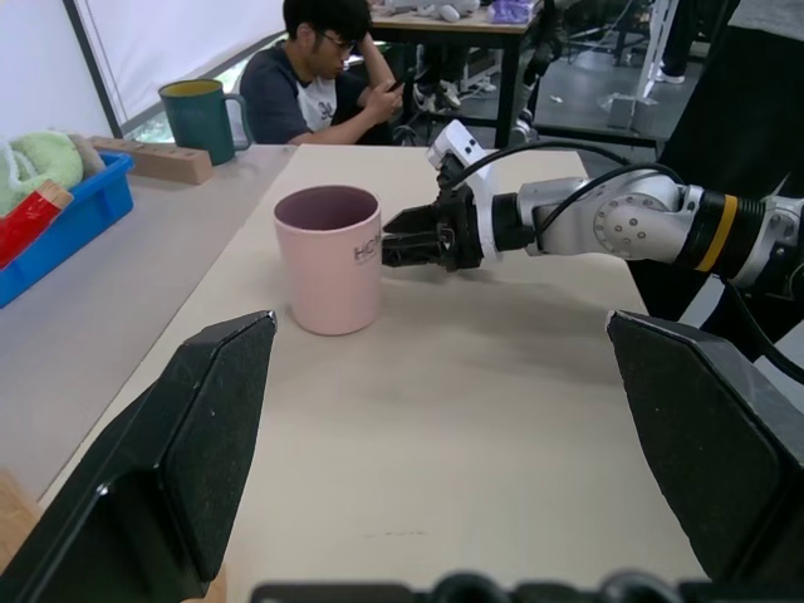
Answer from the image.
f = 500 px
What is the distance between the camera and the mug?
36.6cm
How wide do my fingers need to spread to hold the mug?
7.6cm
Distance, the person to the mug?
109.7cm
